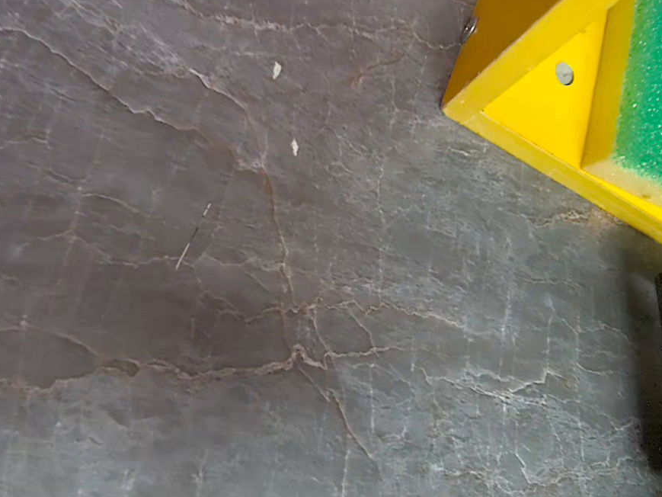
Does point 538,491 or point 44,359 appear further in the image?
point 538,491

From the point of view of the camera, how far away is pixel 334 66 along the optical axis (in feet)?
0.686

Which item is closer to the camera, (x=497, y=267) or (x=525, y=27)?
(x=525, y=27)

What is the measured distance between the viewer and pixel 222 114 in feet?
0.625

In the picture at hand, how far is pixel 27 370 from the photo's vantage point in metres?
0.154

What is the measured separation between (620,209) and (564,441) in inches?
3.88

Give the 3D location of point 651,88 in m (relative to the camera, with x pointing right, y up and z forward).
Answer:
(0.127, 0.059, 0.216)

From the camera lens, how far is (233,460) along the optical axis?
0.168m

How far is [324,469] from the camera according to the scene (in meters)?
0.178

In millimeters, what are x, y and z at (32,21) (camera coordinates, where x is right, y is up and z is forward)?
(-102, 72, 175)

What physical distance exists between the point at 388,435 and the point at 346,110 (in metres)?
0.118

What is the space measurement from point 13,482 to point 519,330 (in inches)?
7.40

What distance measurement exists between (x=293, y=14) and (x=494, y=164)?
0.330 feet

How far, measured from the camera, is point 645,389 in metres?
0.228

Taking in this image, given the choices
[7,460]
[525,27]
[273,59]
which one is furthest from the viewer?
[273,59]

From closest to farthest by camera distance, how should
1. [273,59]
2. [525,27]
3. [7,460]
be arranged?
[7,460] < [525,27] < [273,59]

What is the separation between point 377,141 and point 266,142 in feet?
0.149

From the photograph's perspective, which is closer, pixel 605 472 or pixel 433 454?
pixel 433 454

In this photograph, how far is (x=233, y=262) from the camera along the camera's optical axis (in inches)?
7.14

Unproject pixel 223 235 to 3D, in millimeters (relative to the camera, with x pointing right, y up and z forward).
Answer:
(-39, 4, 182)

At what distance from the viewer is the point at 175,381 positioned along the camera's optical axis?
168mm

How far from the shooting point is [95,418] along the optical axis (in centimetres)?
15.8

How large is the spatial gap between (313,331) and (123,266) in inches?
2.72
